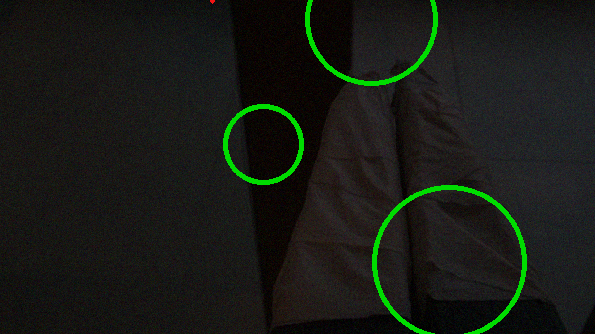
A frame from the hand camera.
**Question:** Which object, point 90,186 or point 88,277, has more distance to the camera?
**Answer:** It's point 88,277.

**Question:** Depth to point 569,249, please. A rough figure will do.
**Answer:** Looks like 29 inches.

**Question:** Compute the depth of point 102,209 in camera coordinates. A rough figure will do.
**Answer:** Depth: 25 inches.

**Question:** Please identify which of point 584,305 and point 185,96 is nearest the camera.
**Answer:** That would be point 185,96.

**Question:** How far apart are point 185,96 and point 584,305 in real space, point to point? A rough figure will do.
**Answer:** Estimated: 23 inches.

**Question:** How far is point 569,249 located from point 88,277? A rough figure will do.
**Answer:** Around 21 inches.

